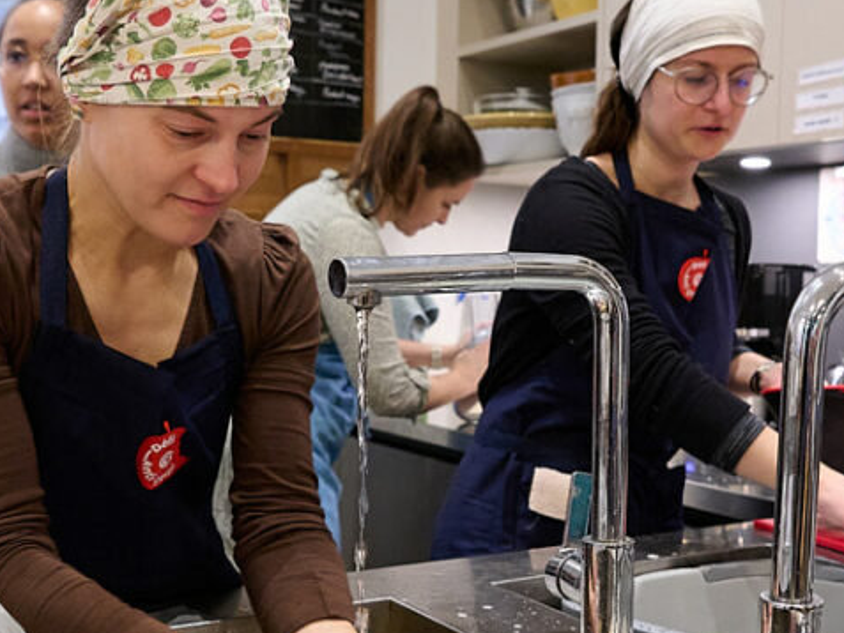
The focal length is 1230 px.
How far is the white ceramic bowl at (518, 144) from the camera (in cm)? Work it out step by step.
Edge pixels: (481, 147), (559, 143)
Real span ≈ 18.0 cm
Span in pixels = √((559 - 481)² + (147 - 143)²) = 78 px
Depth = focal length × real span / span in pixels = 1230 × 18.0 / 78 = 283.8 cm
